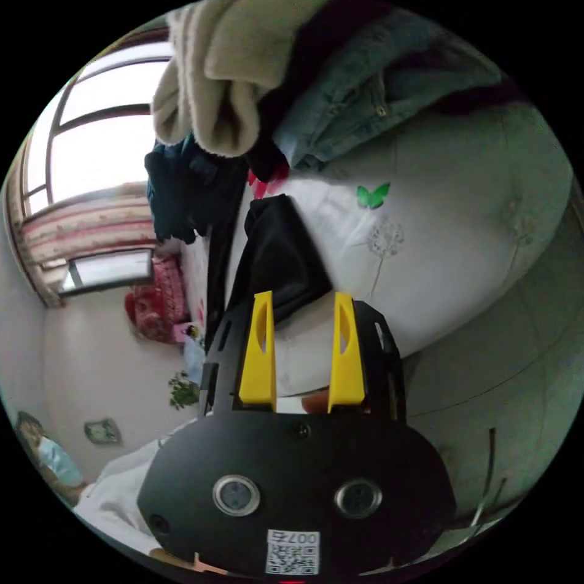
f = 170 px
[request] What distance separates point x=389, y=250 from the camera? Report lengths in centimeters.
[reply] about 15.2 cm
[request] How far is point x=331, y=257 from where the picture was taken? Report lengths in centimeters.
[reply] about 20.9 cm
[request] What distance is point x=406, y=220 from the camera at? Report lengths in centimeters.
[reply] about 13.4 cm
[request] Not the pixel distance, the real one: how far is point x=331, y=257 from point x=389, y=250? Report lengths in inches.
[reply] about 2.9 in
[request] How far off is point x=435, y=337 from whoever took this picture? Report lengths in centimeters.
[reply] about 12.1 cm
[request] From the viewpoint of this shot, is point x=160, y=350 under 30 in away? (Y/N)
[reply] N
